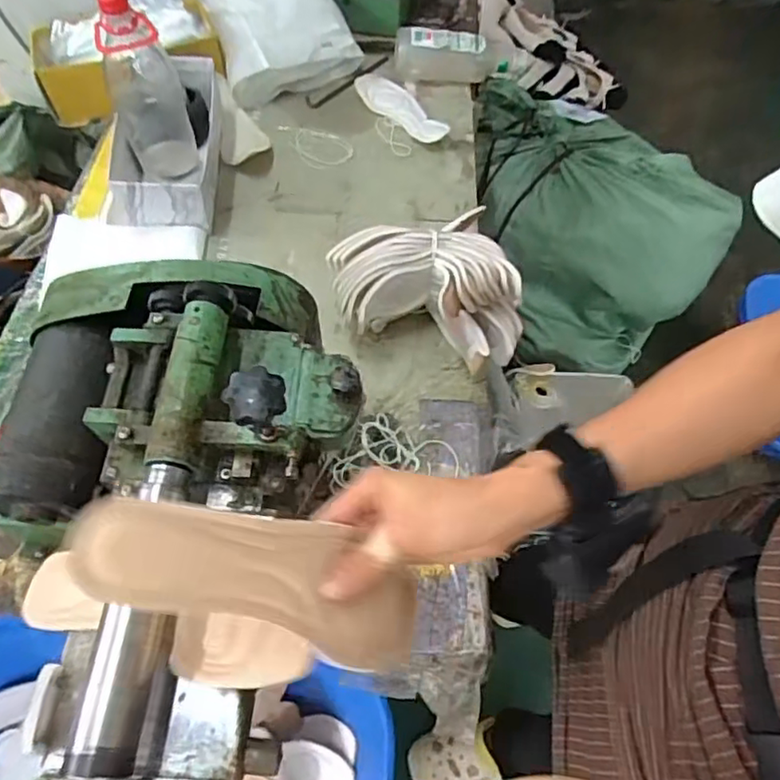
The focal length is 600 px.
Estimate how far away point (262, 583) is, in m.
0.315
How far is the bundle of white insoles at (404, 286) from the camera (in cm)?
73.5
